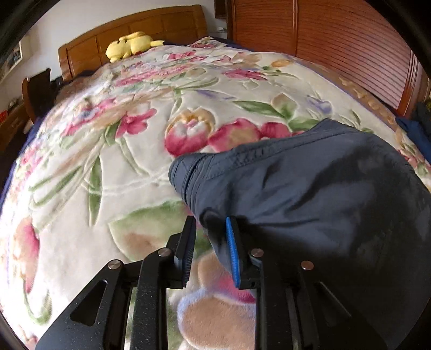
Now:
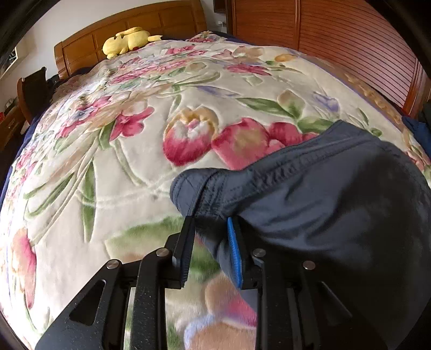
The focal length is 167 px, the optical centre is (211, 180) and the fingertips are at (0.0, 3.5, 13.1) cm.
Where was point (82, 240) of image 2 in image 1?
[86, 224]
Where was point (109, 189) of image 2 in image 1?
[115, 179]
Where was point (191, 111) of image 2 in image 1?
[190, 113]
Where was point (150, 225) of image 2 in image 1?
[151, 208]
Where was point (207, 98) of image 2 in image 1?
[206, 101]
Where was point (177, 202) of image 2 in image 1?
[174, 181]
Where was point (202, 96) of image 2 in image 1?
[201, 99]
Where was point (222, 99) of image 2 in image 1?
[219, 102]
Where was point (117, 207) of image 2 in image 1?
[121, 194]
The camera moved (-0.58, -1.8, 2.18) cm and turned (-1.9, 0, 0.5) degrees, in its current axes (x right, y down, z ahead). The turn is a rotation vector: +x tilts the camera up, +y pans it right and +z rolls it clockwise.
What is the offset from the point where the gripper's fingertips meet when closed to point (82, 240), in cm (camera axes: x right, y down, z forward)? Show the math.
Same point in image 1: (86, 224)
Lens distortion: too large to triangulate
Estimated depth ≈ 13.6 cm
Right of the camera ≈ -14.6 cm
Down from the camera ≈ 6.7 cm
Offset = (right, down, depth) - fingertips = (-14.6, 6.7, 13.6) - (0.0, 3.5, 13.1) = (-14.6, 3.2, 0.5) cm
Between the fingers? no
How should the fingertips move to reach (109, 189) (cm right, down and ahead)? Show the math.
Same point in image 1: (115, 179)
Lens distortion: too large to triangulate
Estimated depth ≈ 17.7 cm
Right of the camera ≈ -12.5 cm
Down from the camera ≈ 1.2 cm
Offset = (right, down, depth) - fingertips = (-12.5, 1.2, 17.7) - (0.0, 3.5, 13.1) = (-12.5, -2.3, 4.6) cm
Between the fingers? no
